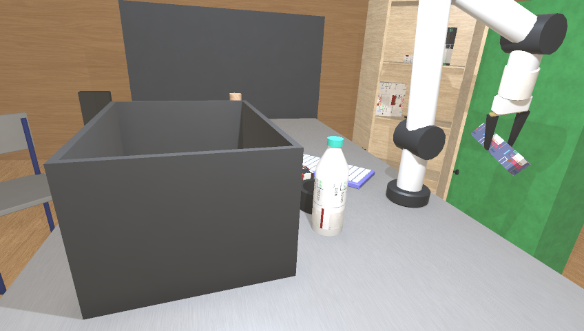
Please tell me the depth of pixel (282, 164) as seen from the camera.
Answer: 43 centimeters.
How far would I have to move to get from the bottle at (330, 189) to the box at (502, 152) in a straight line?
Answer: 54 centimeters.
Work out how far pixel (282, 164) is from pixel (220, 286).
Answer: 21 centimeters.
